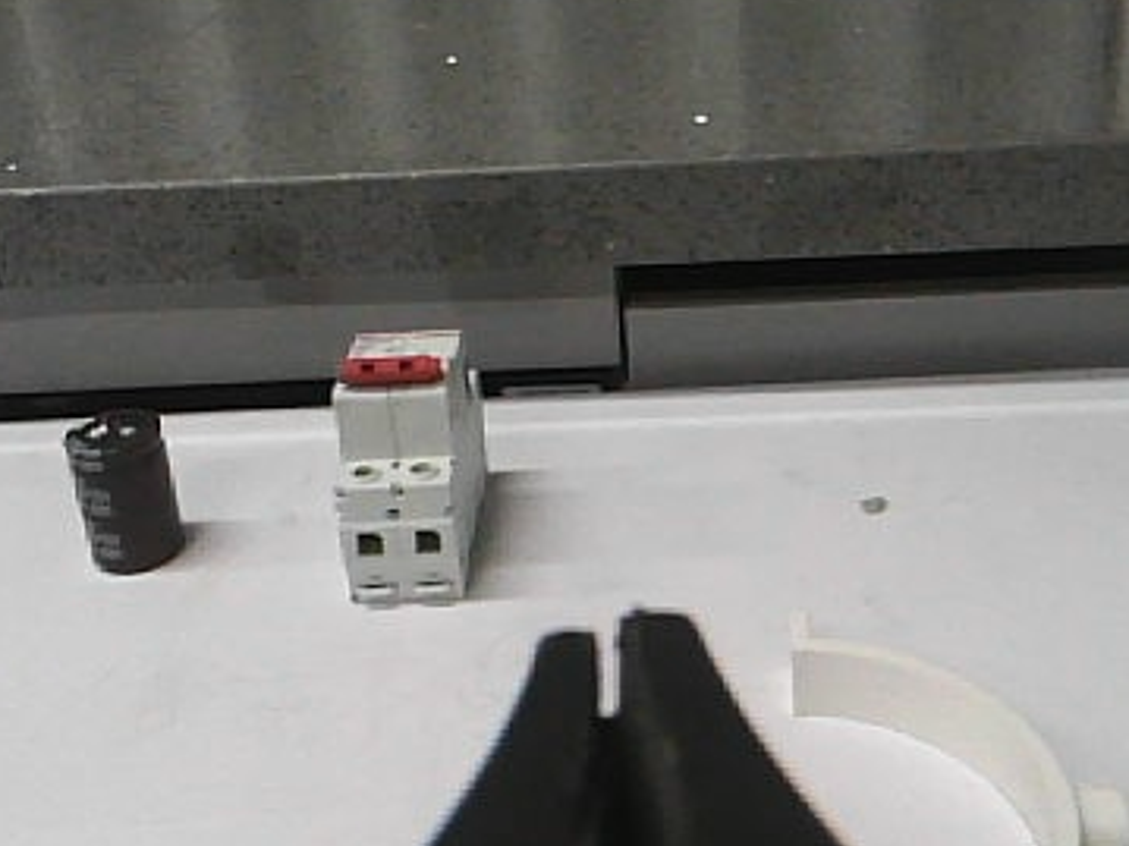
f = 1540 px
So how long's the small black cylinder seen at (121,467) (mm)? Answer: Roughly 53 mm.
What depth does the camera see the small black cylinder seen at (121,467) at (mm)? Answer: Roughly 487 mm.
